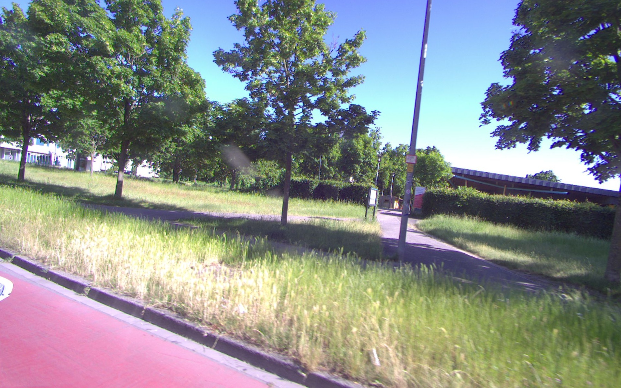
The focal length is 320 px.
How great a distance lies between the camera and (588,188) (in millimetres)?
25524

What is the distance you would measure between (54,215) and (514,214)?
924 inches

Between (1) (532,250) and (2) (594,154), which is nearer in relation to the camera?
(2) (594,154)

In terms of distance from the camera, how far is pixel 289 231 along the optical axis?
9.96 metres

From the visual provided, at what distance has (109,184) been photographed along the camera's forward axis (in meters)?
26.7

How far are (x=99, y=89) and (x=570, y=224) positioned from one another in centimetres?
2629

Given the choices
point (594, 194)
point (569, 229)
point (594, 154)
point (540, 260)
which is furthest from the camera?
point (594, 194)

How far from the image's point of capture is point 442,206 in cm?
2264

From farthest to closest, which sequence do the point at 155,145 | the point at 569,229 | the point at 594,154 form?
the point at 569,229 → the point at 155,145 → the point at 594,154

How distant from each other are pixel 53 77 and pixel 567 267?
1944 centimetres

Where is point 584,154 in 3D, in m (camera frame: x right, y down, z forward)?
(7.09, -1.20, 8.29)

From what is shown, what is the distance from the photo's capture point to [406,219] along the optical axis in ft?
25.2

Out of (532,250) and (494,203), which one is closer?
(532,250)

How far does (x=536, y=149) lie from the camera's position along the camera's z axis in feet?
30.4

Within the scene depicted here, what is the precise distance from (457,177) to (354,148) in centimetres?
956

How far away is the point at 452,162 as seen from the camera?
992 inches

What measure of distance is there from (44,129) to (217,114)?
14560 millimetres

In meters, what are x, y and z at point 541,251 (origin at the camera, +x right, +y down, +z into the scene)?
(9.08, 1.87, 12.64)

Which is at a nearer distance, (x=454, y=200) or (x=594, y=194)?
(x=454, y=200)

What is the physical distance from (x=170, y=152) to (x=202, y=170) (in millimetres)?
5392

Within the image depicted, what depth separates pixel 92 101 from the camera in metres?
15.1

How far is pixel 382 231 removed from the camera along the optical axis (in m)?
13.6

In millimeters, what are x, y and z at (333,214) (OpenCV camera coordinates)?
(1273, 674, 18486)
